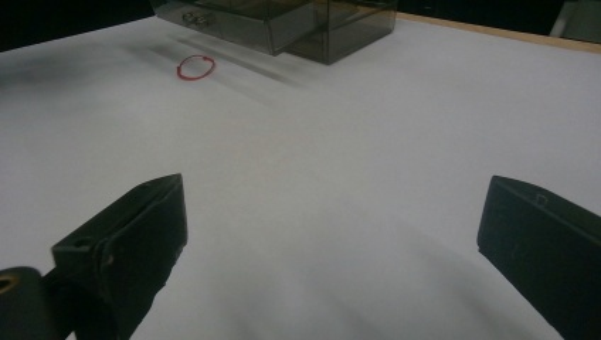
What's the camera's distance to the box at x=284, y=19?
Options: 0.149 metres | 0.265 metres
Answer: 0.265 metres
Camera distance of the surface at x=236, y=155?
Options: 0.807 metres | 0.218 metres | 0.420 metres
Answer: 0.218 metres
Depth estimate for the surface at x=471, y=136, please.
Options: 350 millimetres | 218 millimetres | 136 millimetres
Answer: 218 millimetres
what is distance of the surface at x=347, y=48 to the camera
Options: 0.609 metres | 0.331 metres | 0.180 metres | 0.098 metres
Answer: 0.331 metres
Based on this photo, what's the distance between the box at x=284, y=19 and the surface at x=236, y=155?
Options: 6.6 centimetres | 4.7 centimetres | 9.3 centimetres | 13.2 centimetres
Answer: 13.2 centimetres
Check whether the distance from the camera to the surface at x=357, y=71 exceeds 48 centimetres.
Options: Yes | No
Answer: No
